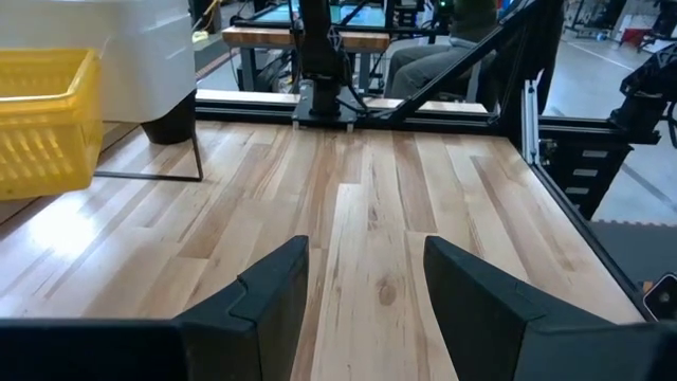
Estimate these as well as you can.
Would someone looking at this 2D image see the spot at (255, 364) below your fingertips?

yes

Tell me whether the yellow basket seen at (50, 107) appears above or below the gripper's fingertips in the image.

above

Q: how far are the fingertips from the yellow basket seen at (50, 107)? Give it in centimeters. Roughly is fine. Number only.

22

